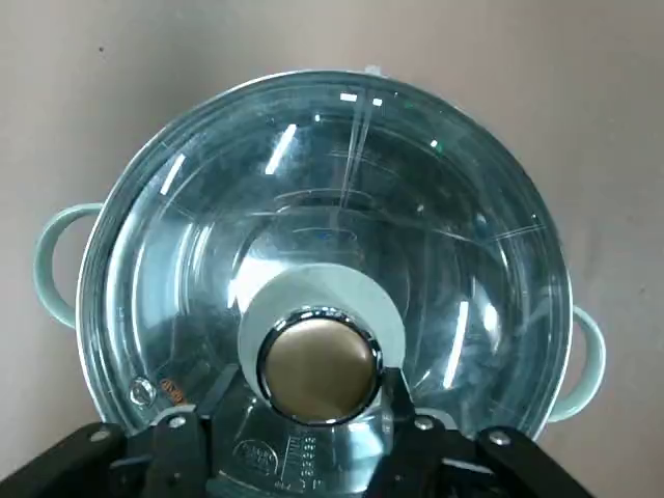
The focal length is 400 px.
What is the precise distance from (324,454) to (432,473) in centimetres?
12.9

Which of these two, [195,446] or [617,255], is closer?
[195,446]

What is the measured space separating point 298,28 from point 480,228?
0.227 meters

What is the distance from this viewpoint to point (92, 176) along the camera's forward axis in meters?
0.320

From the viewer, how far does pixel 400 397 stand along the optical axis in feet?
0.397

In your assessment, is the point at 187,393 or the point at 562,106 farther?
the point at 562,106

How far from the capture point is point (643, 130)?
324 millimetres

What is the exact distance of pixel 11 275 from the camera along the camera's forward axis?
12.75 inches

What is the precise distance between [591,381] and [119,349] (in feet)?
0.803

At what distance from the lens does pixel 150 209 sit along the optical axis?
20.0 centimetres

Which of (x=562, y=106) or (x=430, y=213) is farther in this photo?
(x=562, y=106)

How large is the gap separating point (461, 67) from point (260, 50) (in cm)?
15.9

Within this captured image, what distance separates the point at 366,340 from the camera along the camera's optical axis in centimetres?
13.6

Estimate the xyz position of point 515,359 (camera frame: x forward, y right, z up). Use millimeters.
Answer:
(197, 89, -51)

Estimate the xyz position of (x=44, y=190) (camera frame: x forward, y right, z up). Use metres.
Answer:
(0.320, -0.233, 0.052)

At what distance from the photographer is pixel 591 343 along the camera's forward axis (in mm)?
217

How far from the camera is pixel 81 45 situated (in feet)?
1.029

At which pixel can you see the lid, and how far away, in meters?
(415, 227), 0.203 meters
